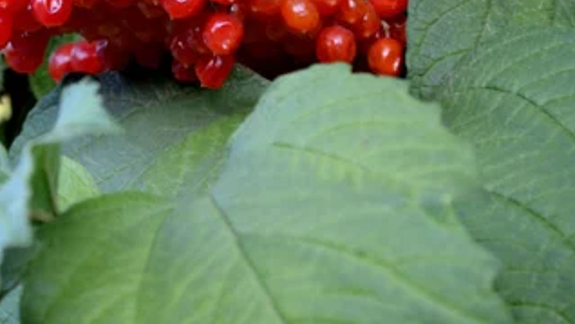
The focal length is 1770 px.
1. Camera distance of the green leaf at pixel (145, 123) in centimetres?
40.6 centimetres.
